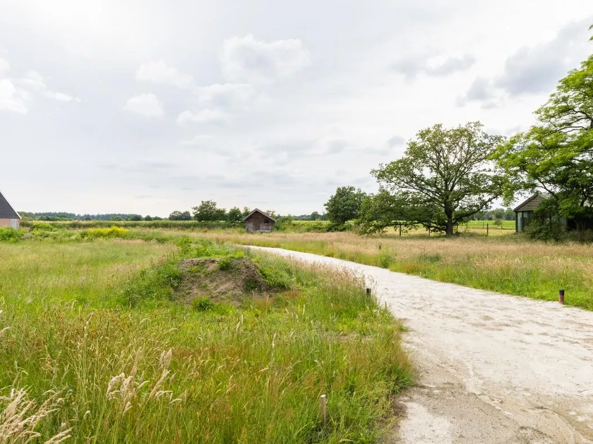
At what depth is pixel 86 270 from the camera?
1308cm

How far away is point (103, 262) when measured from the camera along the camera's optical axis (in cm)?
1598

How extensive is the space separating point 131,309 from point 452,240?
25853mm

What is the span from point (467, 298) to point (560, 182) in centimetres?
2137

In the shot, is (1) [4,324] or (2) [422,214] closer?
(1) [4,324]

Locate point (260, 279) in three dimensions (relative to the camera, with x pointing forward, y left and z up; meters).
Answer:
(9.66, 0.87, -1.54)

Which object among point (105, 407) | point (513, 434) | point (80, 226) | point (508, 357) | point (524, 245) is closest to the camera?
point (105, 407)

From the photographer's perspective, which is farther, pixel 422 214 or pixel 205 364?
pixel 422 214

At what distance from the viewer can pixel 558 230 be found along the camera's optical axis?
25629mm

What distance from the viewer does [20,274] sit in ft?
38.7

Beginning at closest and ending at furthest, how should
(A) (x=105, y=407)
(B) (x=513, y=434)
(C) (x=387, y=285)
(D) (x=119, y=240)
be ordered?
(A) (x=105, y=407), (B) (x=513, y=434), (C) (x=387, y=285), (D) (x=119, y=240)

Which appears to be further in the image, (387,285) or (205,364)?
(387,285)

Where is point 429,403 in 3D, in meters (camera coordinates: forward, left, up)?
(3.79, -1.52, -2.06)

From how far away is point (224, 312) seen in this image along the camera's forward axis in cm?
782

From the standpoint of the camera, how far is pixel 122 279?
10997mm

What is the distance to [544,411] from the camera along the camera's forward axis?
341cm

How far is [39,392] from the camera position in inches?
121

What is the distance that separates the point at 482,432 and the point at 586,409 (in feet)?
4.50

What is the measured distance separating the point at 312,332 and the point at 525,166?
27671mm

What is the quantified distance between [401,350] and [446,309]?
415 centimetres

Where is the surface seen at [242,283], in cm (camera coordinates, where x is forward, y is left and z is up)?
(942, 130, -158)

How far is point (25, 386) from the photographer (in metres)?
3.02

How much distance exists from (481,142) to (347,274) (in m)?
31.6
